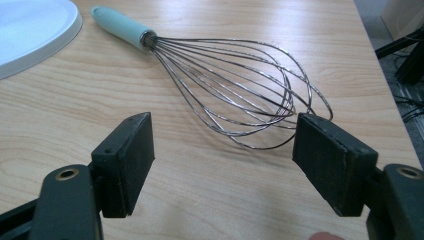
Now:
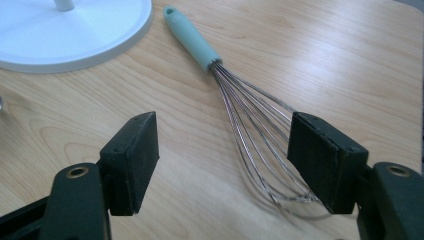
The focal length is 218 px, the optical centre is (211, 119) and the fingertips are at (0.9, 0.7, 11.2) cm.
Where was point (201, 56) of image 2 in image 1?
[132, 34]
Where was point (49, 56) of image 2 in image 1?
out of view
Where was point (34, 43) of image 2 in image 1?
out of view
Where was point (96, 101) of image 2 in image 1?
[18, 104]
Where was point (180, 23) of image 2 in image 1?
[106, 14]
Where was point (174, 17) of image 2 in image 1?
[99, 11]
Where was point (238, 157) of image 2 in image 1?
[192, 115]
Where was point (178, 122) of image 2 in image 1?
[118, 101]
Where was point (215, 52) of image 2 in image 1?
[146, 26]
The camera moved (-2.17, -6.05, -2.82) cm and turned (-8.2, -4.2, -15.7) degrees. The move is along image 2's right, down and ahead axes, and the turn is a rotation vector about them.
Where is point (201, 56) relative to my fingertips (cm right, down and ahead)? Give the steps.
Match in image 1: (132, 34)
Lens distortion: small
With the camera's turn undone = (132, 34) rotated by (8.2, 4.2, 15.7) degrees = (176, -19)
Disparity in y = -19 - 56 = -75 px
Pixels from centre = -19 - 119 = -138 px
Depth = (focal length * move down - pixels from centre * move ahead) / disparity = (218 * (-6.05) - (-138) * (-2.82)) / (-75) = (-1318.9 - 389.16) / (-75) = -1708.06 / (-75) = 22.8 cm
Right of the camera = (x - centre x) * depth / focal length = (201 - 211) * 22.8 / 218 = -1.0 cm
Down from the camera = (y - centre y) * depth / focal length = (56 - 119) * 22.8 / 218 = -6.6 cm
Offset = (right, down, depth) - fingertips = (-1.0, -6.6, 22.8) - (0.9, 0.7, 11.2) = (-1.9, -7.3, 11.6) cm
Between the fingers? no
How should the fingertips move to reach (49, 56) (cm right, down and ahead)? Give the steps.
Match in image 1: out of view, so can't triangulate
Depth ≈ 22.4 cm
Right of the camera ≈ -16.8 cm
Down from the camera ≈ -6.6 cm
Offset = (right, down, depth) - fingertips = (-16.8, -6.6, 22.4) - (0.9, 0.7, 11.2) = (-17.7, -7.3, 11.2) cm
Between the fingers? no
